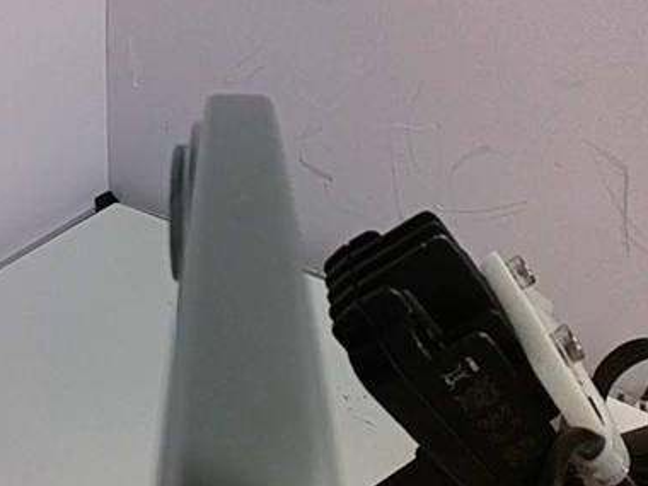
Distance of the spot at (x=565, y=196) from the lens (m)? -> 0.551 meters.
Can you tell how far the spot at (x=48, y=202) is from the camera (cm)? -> 65.3 centimeters.
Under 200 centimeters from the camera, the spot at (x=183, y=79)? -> Yes.
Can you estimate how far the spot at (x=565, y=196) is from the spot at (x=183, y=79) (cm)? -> 45.0 centimeters.
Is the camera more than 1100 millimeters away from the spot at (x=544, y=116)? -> No.
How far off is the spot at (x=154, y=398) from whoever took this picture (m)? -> 0.424 meters.
